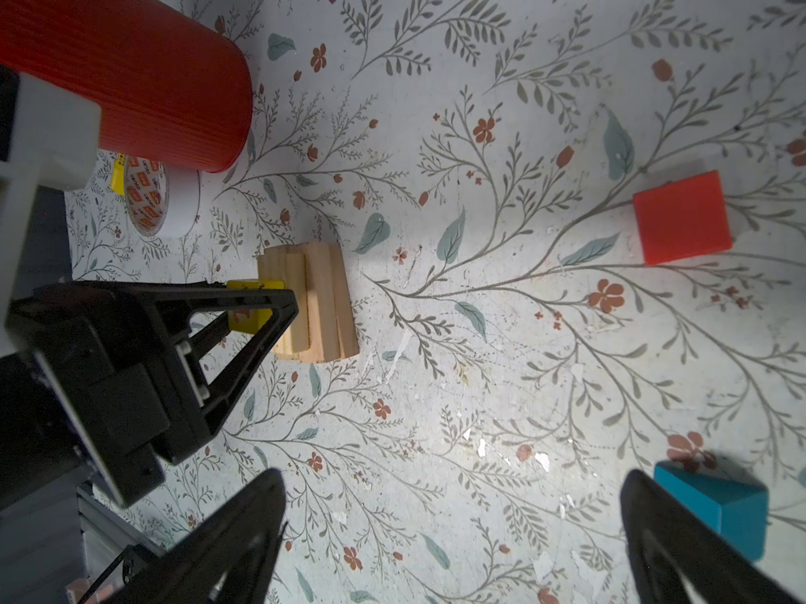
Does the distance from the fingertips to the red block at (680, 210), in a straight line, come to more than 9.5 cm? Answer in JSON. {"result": true}
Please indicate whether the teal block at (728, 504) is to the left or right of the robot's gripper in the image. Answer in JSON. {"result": "right"}
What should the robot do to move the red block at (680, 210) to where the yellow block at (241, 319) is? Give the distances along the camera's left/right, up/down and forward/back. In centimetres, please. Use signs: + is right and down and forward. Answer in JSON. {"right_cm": -21.9, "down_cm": 4.6, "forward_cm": 6.3}
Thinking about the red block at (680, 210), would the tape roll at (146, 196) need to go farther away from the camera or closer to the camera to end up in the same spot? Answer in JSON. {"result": "closer"}
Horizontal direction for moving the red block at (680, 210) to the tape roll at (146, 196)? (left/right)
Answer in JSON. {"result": "left"}
